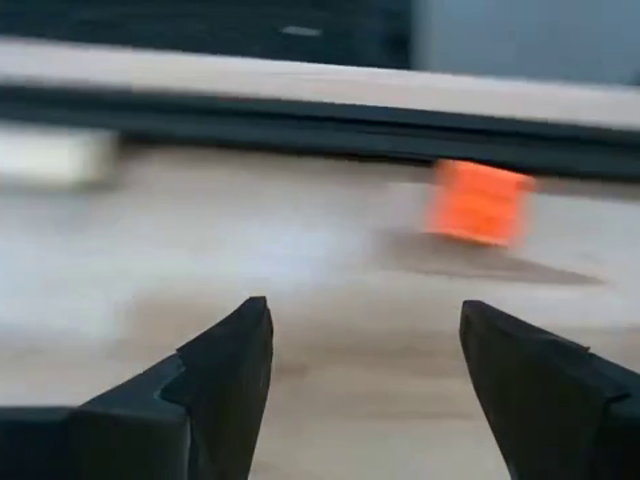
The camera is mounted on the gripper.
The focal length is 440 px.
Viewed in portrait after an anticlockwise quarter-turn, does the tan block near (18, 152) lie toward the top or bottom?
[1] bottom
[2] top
1
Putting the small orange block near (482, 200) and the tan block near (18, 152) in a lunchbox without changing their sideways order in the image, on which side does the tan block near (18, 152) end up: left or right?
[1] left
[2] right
1
